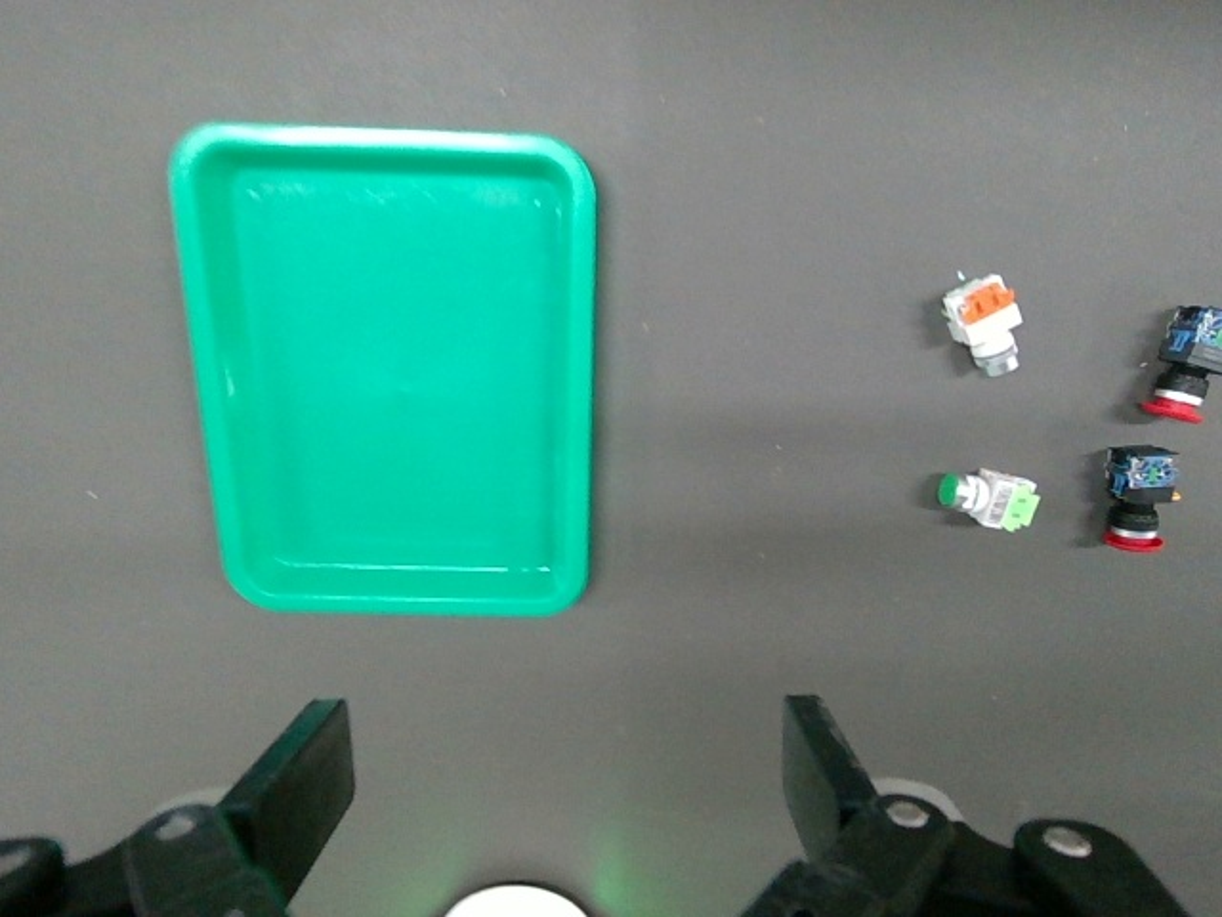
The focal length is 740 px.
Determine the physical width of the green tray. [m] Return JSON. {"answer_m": 0.262}
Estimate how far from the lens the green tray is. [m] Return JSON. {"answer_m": 0.503}
